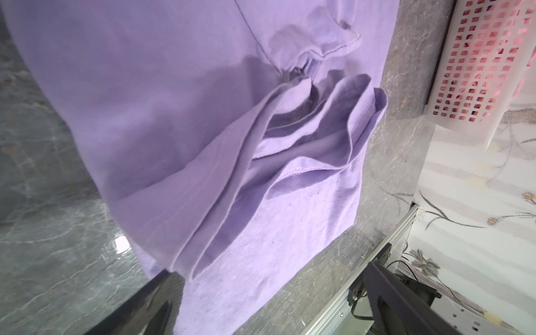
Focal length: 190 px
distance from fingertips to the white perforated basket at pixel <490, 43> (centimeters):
43.2
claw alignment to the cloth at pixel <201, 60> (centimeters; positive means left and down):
[3.8, -9.0]
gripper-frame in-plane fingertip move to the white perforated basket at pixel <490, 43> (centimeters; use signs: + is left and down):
[-32.4, -11.4]
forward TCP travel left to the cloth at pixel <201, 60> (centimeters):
5.2
